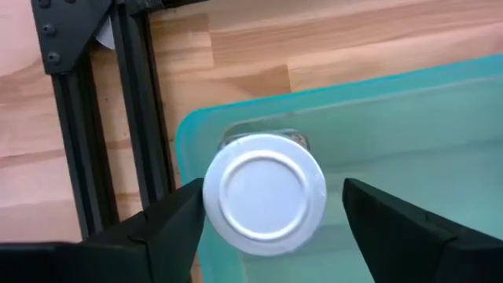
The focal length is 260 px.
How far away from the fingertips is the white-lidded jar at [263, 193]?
2.0 centimeters

